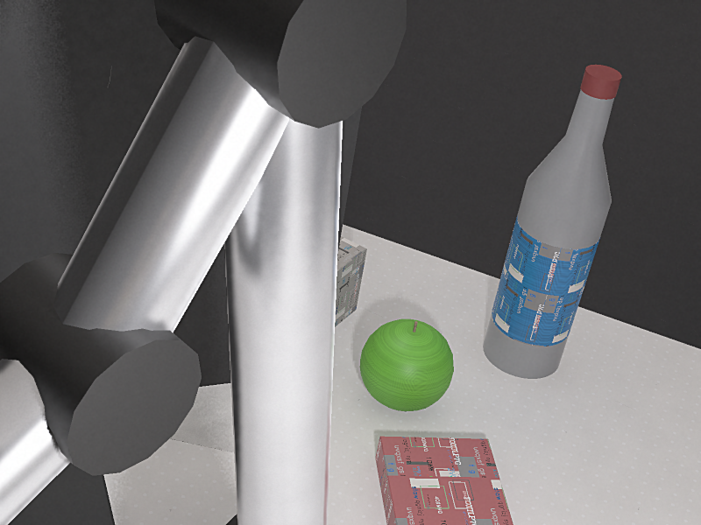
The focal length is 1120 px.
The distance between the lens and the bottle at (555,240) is ninety-seven centimetres.
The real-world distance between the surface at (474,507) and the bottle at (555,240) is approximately twenty-five centimetres.
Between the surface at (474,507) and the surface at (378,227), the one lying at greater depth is the surface at (378,227).
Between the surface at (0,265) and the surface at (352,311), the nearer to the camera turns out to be the surface at (0,265).
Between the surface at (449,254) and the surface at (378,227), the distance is seventeen centimetres.
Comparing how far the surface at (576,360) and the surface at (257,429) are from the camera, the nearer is the surface at (257,429).
